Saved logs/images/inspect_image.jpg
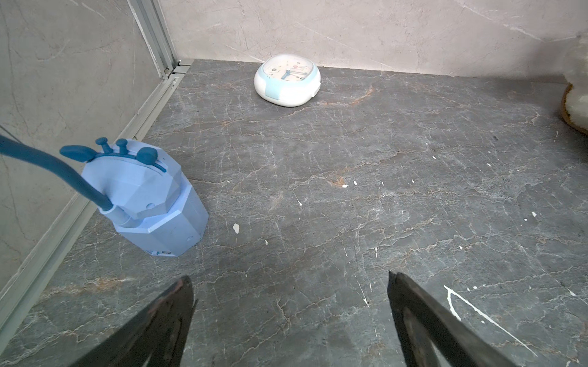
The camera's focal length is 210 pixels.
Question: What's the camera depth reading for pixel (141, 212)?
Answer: 139 mm

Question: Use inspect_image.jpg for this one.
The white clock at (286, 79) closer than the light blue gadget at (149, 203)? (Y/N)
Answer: N

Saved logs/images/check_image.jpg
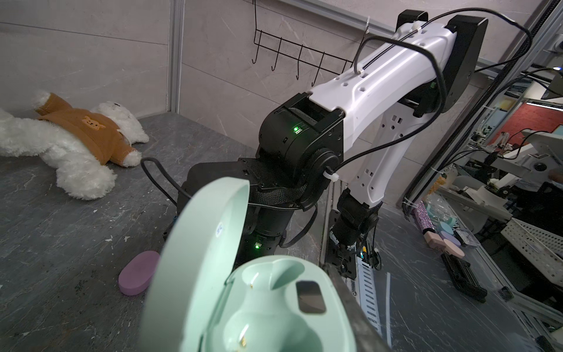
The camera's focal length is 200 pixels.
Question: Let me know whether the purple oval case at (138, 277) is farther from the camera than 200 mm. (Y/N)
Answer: Y

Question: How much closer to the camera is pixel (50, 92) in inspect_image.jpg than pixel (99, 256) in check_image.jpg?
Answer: 74 mm

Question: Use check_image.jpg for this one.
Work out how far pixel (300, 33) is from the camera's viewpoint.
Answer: 636 mm

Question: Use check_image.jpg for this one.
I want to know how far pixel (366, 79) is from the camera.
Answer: 209 mm

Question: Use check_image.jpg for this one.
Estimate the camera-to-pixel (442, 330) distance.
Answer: 400 mm

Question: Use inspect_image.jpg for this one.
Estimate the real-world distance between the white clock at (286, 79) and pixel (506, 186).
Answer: 318 mm

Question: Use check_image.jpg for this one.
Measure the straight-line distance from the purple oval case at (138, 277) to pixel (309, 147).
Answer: 310 mm

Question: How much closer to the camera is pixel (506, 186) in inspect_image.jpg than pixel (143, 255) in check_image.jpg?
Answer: 59 mm

